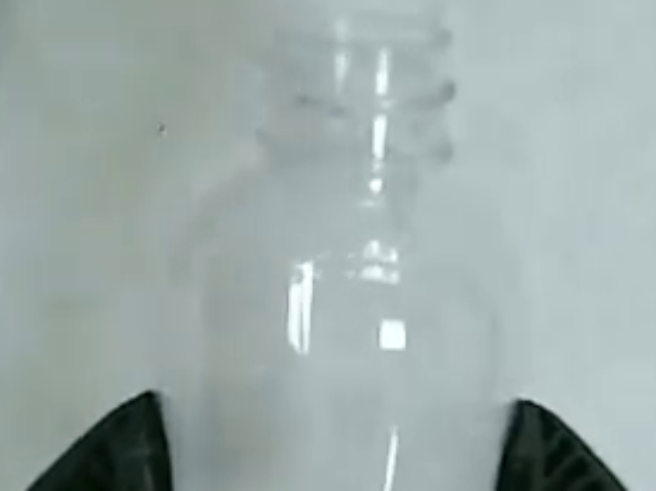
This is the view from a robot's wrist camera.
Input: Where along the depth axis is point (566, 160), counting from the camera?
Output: Around 179 mm.
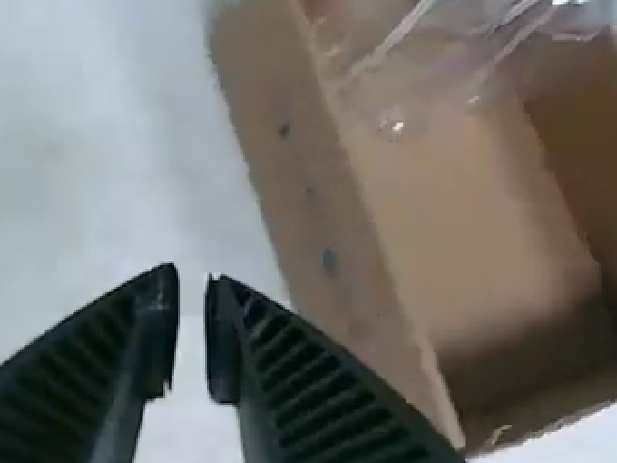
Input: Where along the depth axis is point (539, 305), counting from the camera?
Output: Around 345 mm.
